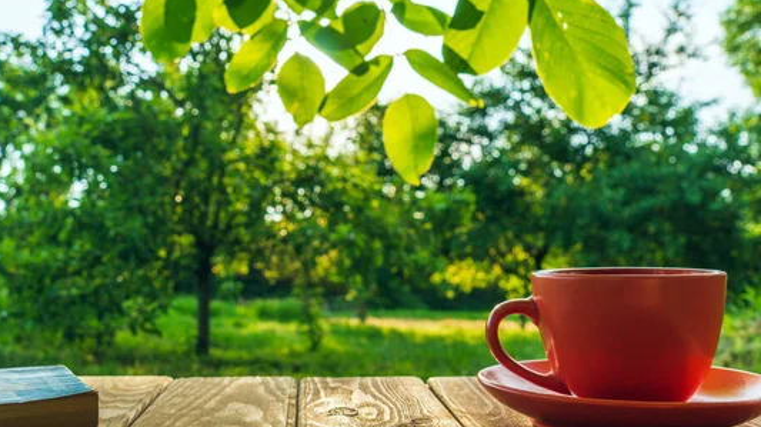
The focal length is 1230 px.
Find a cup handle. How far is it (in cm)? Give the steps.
Position in the image: (507, 359)
Edges: (499, 306), (556, 392)
Apparent span = √((556 - 499)² + (392 - 306)²) = 103 px
True span ≈ 5.1 cm
Depth = focal length · true span / apparent span = 1230 · 5.1 / 103 = 60.9 cm
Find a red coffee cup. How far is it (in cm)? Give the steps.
Position in the image: (621, 332)
Edges: (487, 334), (721, 326)
Apparent span = √((721 - 487)² + (334 - 326)²) = 234 px
True span ≈ 10.8 cm
Depth = focal length · true span / apparent span = 1230 · 10.8 / 234 = 56.8 cm
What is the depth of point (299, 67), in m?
0.563
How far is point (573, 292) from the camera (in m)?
0.573
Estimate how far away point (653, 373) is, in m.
0.568
